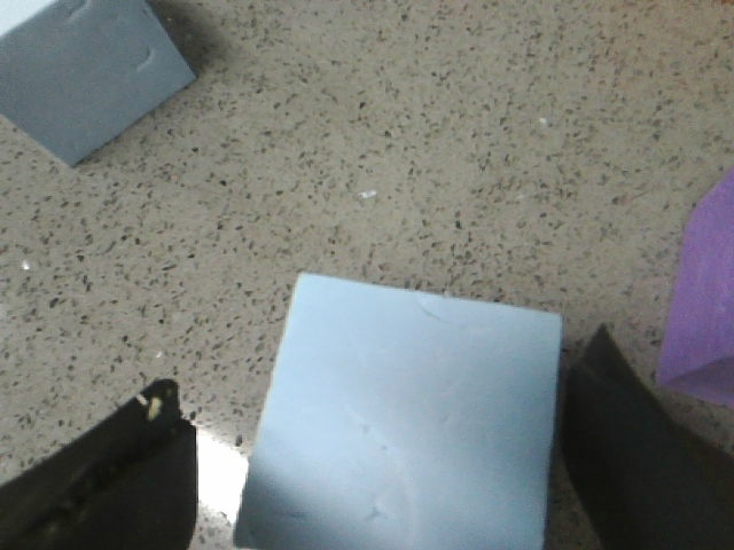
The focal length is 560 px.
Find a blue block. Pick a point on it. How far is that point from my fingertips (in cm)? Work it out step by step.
Where the fingertips would meet: at (378, 416), depth ~ 11.7 cm
Blue block: at (406, 430), depth ~ 11.8 cm
Forward = object depth - fingertip depth = 11.8 - 11.7 = 0.1 cm
Right of the fingertips ~ 0.6 cm
Down from the fingertips ~ 0.3 cm
Straight-line distance = sqrt(forward**2 + right**2 + down**2) = sqrt(0.1**2 + 0.6**2 + 0.3**2) = 0.7 cm
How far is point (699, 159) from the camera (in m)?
0.191
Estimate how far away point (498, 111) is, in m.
0.208
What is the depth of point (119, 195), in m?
0.215
